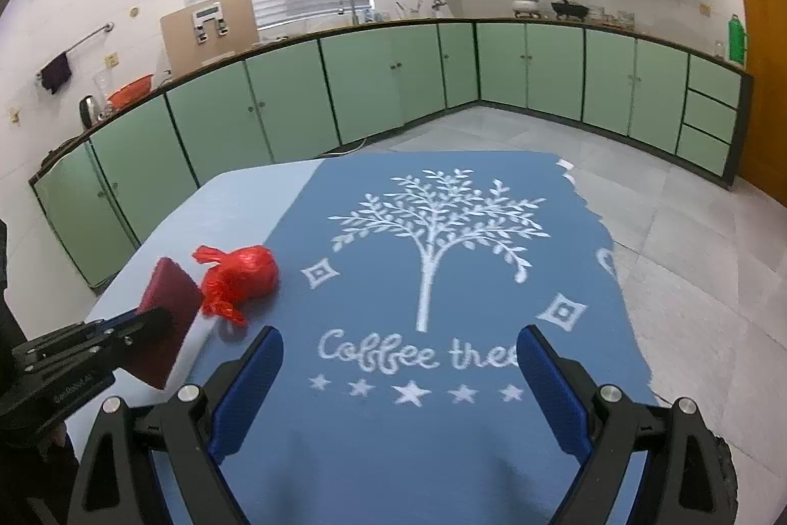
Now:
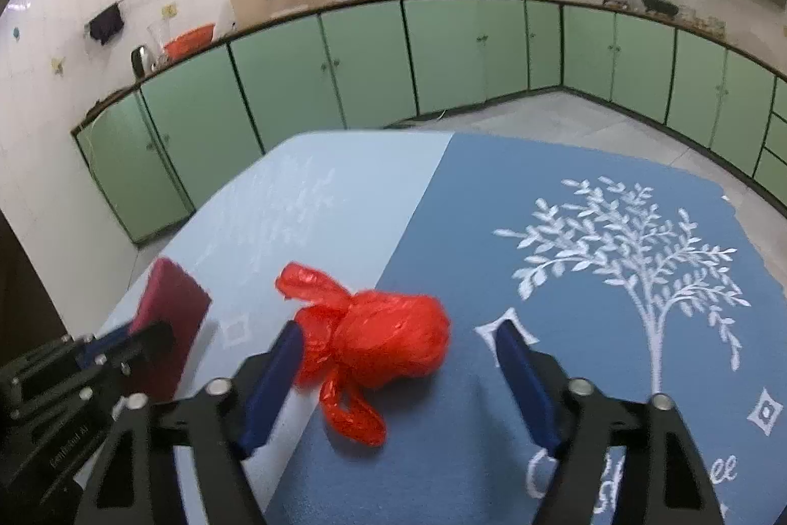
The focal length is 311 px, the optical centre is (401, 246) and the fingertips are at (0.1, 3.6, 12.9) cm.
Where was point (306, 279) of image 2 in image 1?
[208, 252]
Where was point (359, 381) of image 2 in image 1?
[231, 297]
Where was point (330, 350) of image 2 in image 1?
[217, 284]
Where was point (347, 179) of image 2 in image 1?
[247, 199]
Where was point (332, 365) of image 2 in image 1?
[219, 294]
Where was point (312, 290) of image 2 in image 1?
[211, 257]
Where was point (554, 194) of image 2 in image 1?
[382, 188]
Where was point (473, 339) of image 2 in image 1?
[300, 276]
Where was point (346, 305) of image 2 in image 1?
[224, 257]
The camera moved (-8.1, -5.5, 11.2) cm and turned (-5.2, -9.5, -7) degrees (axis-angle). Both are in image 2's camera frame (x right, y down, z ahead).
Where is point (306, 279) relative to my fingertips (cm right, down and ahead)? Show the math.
In image 1: (208, 252)
Lens distortion: too large to triangulate
Estimated depth: about 15.5 cm
Right of the camera: about -4.9 cm
Down from the camera: about 1.7 cm
Offset = (right, down, depth) - fingertips = (-4.9, 1.7, 15.5) - (0.1, 3.6, 12.9) = (-5.0, -1.9, 2.6) cm
Would the fingertips close on that exact spot? no
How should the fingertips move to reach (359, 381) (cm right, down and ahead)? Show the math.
In image 1: (231, 297)
Lens distortion: large, but it has little effect on this depth
With the camera's turn undone = (231, 297) rotated by (5.2, 9.5, 7) degrees = (291, 249)
Shift in y = 249 - 381 = -132 px
Pixels from centre = 249 - 246 = 3 px
Depth = (focal length * move down - pixels from centre * move ahead) / shift = (311 * (-5.5) - 3 * 11.2) / (-132) = (-1710.5 - 33.6) / (-132) = -1744.1 / (-132) = 13.2 cm
Right of the camera: about -1.9 cm
Down from the camera: about 6.2 cm
Offset = (right, down, depth) - fingertips = (-1.9, 6.2, 13.2) - (0.1, 3.6, 12.9) = (-2.0, 2.6, 0.3) cm
Would the fingertips close on that exact spot? no
